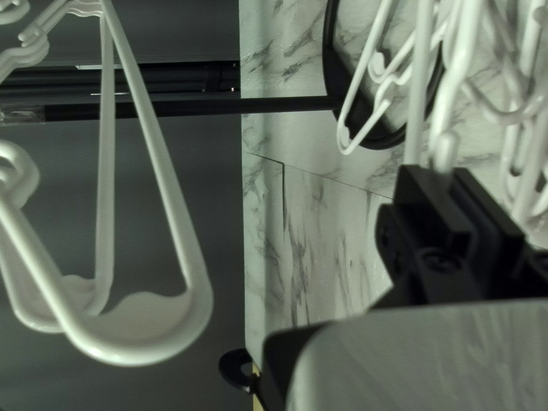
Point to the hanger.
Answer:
(444, 143)

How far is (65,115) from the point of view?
31.9 cm

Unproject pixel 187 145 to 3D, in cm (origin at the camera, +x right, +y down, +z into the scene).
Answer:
(-14.0, -9.7, 78.2)

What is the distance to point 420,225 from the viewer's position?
141 mm

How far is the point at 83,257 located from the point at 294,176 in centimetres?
41.0

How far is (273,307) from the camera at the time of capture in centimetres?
62.4

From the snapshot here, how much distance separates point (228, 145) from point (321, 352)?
73.9 cm

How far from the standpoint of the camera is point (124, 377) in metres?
0.804

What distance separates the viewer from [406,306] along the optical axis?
0.350 feet

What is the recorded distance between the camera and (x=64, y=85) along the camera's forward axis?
2.279ft

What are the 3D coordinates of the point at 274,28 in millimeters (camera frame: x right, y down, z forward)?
(0, -195, 542)

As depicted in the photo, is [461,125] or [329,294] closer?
[461,125]

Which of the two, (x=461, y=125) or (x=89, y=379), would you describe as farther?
(x=89, y=379)

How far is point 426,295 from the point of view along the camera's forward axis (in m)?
0.109

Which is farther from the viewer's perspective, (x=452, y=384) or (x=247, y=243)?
(x=247, y=243)

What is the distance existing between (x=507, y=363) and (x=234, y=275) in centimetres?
77.4

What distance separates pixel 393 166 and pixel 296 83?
0.183 metres

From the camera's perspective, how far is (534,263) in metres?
0.120
